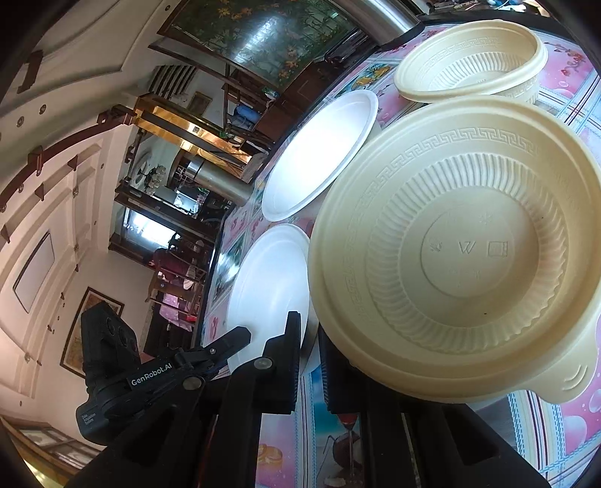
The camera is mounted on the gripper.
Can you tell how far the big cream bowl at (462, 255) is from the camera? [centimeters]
11.1 centimeters
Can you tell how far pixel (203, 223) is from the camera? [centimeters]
427.1 centimeters
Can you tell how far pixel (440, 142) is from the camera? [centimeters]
10.4 centimeters
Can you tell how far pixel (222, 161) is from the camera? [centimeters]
309.4 centimeters
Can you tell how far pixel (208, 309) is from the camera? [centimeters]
47.0 centimeters
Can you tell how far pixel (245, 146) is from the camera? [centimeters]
302.8 centimeters
